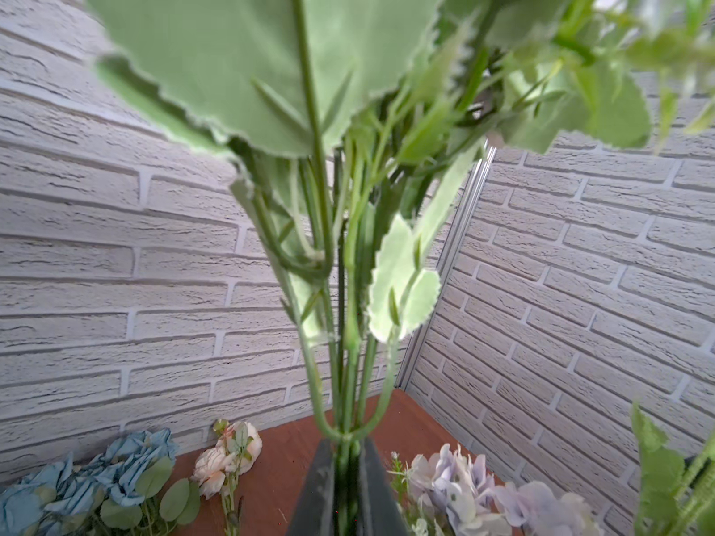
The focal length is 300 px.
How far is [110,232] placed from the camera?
376mm

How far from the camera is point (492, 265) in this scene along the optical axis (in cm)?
79.9

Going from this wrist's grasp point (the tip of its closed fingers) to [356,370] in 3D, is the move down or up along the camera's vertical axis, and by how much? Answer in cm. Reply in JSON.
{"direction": "up", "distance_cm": 2.9}

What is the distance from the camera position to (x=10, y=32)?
0.277 metres

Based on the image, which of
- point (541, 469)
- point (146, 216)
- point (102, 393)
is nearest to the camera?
point (146, 216)

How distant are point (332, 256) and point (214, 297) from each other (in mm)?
493

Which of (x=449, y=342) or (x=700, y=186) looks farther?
(x=449, y=342)

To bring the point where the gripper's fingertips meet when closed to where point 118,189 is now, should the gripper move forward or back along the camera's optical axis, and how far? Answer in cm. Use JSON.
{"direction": "forward", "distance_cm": 27.6}

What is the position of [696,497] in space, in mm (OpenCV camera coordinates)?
(223, 141, 201)

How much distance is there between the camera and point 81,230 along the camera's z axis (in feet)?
1.170

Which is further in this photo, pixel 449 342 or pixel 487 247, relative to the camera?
pixel 449 342

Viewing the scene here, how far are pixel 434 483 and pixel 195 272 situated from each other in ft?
1.371

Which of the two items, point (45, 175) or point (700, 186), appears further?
point (700, 186)

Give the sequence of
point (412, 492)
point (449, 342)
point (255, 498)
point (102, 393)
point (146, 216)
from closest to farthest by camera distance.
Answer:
point (412, 492)
point (146, 216)
point (102, 393)
point (255, 498)
point (449, 342)

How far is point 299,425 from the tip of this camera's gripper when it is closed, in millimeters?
648

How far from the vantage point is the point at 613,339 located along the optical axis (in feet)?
2.023

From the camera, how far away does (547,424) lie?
68.9 centimetres

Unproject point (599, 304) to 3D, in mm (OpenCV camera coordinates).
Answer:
(496, 71, 636)

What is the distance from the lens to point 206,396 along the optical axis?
0.545 m

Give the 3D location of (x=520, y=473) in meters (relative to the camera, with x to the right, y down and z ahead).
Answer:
(0.391, 0.464, 0.722)

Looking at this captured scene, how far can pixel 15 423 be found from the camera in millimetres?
371

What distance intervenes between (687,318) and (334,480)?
75.1 centimetres

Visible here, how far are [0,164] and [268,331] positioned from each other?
16.25 inches

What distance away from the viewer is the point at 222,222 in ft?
1.516

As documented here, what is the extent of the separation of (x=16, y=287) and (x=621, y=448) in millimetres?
1003

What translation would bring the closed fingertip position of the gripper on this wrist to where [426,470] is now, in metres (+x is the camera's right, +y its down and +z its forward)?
(0.063, 0.108, 0.162)

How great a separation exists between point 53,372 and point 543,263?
0.911 meters
